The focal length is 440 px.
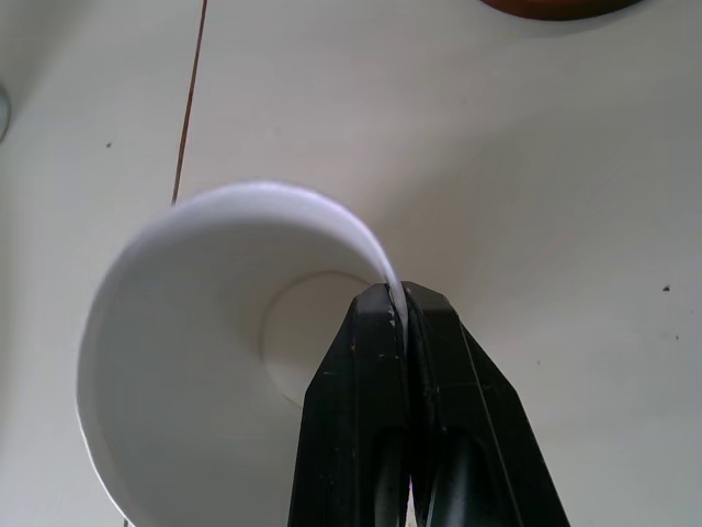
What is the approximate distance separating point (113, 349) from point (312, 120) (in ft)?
0.393

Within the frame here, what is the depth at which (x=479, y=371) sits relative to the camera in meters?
0.066

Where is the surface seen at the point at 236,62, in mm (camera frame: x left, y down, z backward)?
(51, -91, -192)

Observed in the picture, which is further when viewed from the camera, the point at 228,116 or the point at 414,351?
the point at 228,116

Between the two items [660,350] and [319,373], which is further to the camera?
[660,350]

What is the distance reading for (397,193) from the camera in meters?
0.162

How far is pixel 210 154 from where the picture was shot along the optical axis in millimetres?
189

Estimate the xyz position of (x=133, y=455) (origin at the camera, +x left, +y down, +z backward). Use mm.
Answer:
(44, 39, -87)

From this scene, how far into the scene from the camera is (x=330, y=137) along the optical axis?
6.84 inches

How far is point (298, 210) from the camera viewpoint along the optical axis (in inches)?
3.74

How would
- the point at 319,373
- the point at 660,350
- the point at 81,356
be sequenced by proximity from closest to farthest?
the point at 319,373 < the point at 81,356 < the point at 660,350

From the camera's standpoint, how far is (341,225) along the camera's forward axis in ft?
0.307

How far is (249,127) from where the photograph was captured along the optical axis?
0.186 m

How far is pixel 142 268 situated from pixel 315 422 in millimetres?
60

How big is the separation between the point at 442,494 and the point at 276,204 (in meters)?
0.063

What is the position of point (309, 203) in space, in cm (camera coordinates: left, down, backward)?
(0.8, -1.3, -9.0)

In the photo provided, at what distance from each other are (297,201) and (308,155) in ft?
0.296

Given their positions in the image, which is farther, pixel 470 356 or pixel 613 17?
pixel 613 17

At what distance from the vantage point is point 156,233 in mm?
96

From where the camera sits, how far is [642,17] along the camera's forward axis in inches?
5.72

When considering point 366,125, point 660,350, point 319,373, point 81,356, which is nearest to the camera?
point 319,373

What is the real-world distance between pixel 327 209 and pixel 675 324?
0.118 m

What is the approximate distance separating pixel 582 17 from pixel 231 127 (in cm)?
14.1
